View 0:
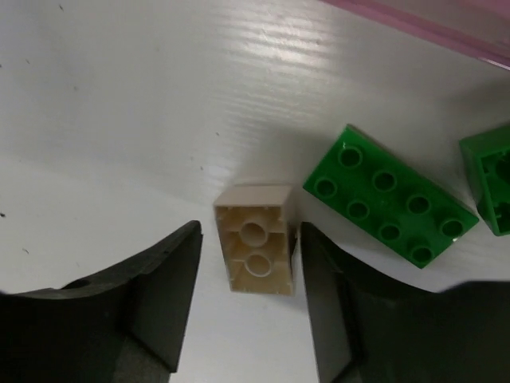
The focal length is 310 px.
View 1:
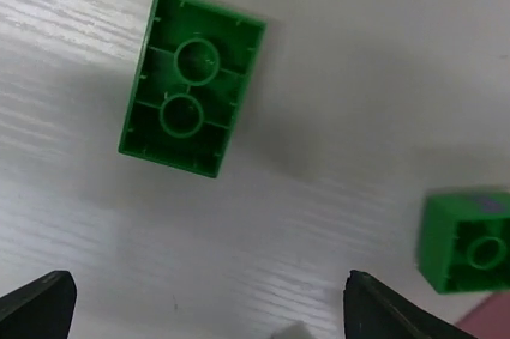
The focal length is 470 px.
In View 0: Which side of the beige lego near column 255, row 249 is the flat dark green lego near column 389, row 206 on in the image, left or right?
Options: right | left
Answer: right
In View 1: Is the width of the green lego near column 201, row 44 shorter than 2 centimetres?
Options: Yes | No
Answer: No
